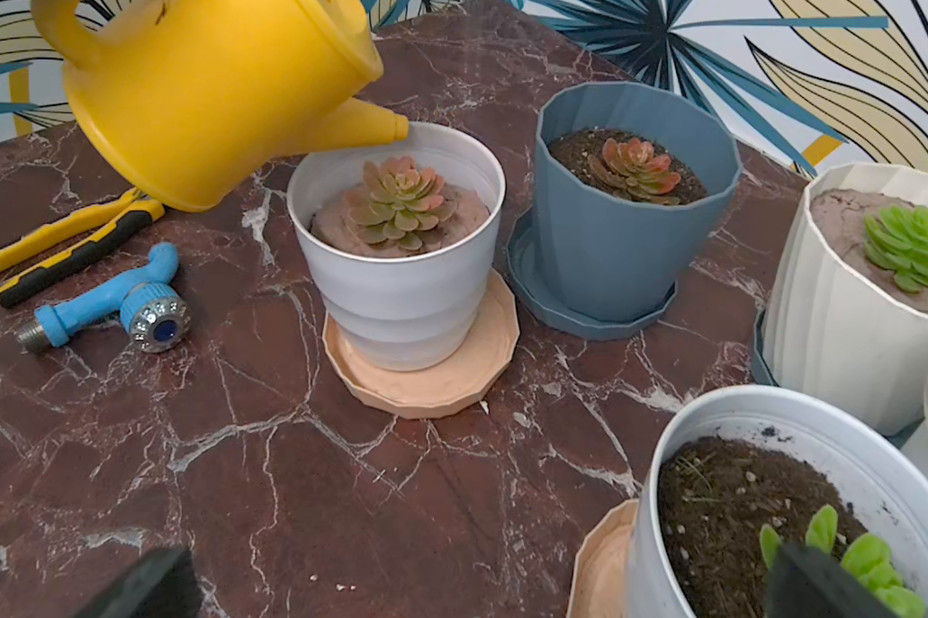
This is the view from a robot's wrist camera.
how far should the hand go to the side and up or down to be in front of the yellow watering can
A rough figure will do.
5 in to the left and 1 in up.
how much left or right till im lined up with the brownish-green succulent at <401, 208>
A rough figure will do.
2 in to the left, more or less.
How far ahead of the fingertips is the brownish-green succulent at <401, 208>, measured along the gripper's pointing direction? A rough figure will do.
The brownish-green succulent at <401, 208> is 10 in ahead.
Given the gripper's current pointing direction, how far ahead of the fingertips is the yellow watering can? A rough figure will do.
The yellow watering can is 8 in ahead.
